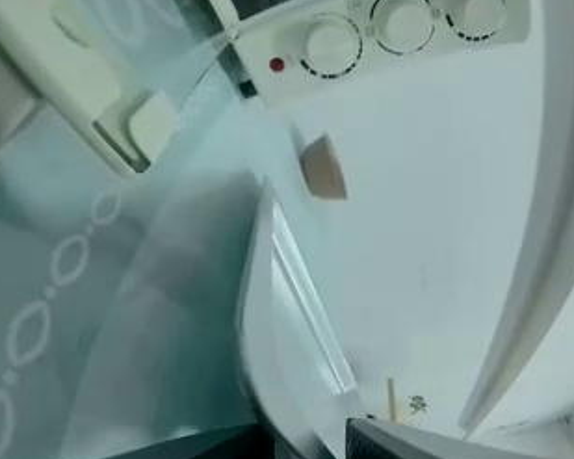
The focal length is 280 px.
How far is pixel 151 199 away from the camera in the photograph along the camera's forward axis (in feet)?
0.413

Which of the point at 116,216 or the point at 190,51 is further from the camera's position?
the point at 190,51

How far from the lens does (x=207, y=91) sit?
201 mm

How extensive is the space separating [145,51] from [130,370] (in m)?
0.157

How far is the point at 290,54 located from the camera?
21.8cm

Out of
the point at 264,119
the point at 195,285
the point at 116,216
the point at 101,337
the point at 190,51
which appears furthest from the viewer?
the point at 264,119

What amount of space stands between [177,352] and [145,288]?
0.032 m

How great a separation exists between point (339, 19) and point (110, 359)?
250 millimetres

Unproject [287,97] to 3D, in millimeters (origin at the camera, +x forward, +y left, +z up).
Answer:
(245, 1, 118)

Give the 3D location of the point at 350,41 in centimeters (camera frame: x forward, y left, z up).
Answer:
(19.8, -4.5, 14.6)

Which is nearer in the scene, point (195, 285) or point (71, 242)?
point (71, 242)

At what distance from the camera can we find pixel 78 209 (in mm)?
89

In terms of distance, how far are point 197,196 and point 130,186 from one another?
52 millimetres

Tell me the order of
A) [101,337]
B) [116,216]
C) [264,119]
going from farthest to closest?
1. [264,119]
2. [116,216]
3. [101,337]

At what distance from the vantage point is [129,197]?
0.113 metres

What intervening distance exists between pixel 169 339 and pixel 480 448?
0.124 meters

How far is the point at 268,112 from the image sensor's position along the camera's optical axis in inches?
13.65

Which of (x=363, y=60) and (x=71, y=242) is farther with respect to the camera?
(x=363, y=60)

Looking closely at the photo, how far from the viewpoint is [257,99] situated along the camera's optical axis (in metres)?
0.316

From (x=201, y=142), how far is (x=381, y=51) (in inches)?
6.14

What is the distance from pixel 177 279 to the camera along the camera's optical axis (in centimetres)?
13.0

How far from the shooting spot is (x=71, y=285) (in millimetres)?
78

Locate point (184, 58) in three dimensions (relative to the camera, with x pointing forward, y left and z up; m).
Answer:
(0.176, 0.069, 0.116)
